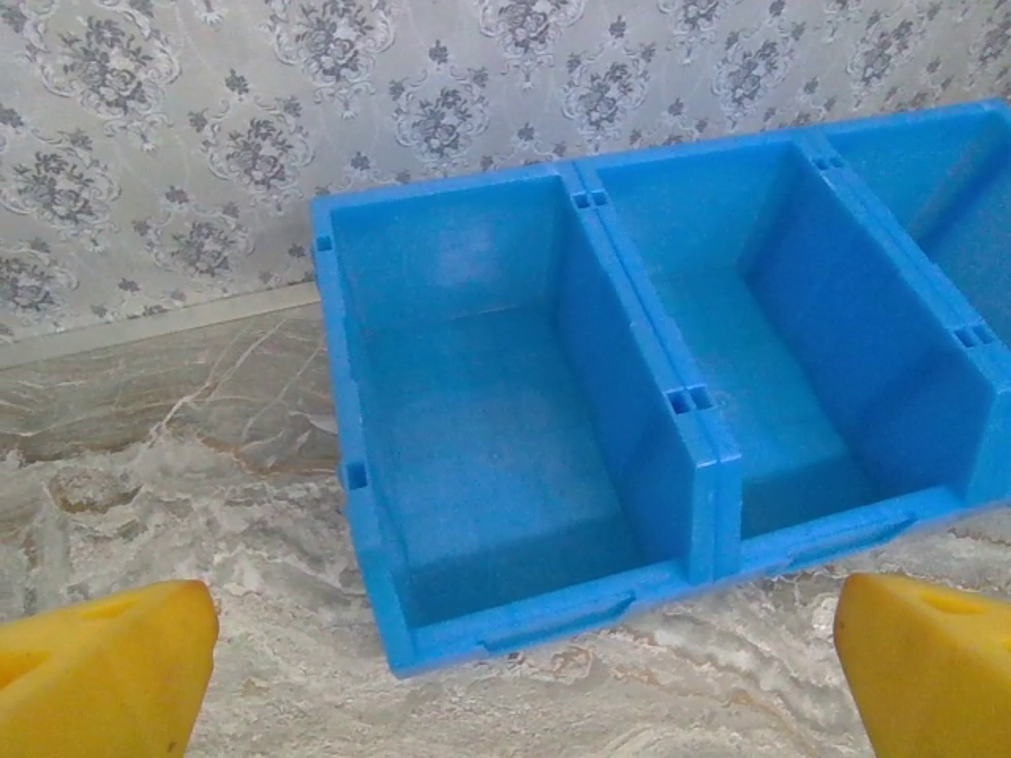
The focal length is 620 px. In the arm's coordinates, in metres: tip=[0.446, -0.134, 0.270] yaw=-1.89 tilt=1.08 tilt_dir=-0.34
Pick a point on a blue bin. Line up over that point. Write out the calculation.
Blue bin: at (695, 474)
Spot straight below the gripper: below the image
Offset right in the image ≈ 0.078 m
Offset up in the image ≈ 0.094 m
Image right, in the arm's axes = (cos(yaw), sin(yaw)) = (cos(-1.89), sin(-1.89)) = (-0.314, -0.949)
Image up, in the arm's axes = (-sin(yaw), cos(yaw)) = (0.949, -0.314)
Move = offset right * image right + offset up * image up = 0.078 * (-0.314, -0.949) + 0.094 * (0.949, -0.314) = (0.065, -0.104) m
Target = tip + move = (0.446, -0.134) + (0.065, -0.104) = (0.511, -0.238) m
Length of the move = sqrt(0.065^2 + (-0.104)^2) = 0.123 m
Lined up before the move (within 0.02 m)? 0.123 >= 0.02, so no
